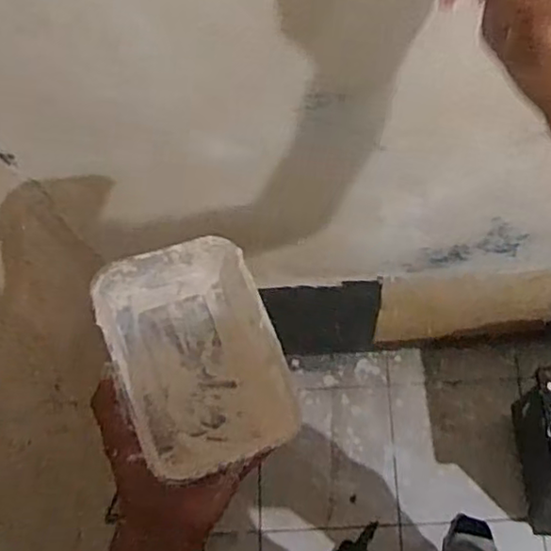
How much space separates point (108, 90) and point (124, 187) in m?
0.174

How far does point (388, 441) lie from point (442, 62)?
101.7 centimetres

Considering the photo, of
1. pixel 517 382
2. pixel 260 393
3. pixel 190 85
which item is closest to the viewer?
pixel 260 393

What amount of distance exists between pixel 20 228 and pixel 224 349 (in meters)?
0.318

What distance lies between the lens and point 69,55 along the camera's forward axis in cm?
53.8

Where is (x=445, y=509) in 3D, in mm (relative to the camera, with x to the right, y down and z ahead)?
(356, 490, 1367)

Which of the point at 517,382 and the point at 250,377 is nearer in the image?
the point at 250,377

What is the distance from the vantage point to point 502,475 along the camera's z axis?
135.8cm

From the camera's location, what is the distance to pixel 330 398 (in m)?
1.470

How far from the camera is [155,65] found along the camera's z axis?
55.7cm

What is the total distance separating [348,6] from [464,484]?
1.143 meters

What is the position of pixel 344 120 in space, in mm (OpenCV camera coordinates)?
(68, -153, 637)

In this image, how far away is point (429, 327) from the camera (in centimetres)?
130.1

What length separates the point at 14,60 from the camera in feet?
1.784

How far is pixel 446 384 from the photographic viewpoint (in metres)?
1.441

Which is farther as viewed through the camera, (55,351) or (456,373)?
(456,373)

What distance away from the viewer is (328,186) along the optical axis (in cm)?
76.5

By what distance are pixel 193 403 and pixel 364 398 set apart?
0.986 metres

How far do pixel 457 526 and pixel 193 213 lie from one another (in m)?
0.943

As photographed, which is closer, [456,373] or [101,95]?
[101,95]

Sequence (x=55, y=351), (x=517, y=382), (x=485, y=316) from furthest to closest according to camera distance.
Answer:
(x=517, y=382)
(x=485, y=316)
(x=55, y=351)

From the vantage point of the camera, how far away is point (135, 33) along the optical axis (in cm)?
52.1

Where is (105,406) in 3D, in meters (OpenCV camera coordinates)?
(-0.120, 0.093, 0.483)
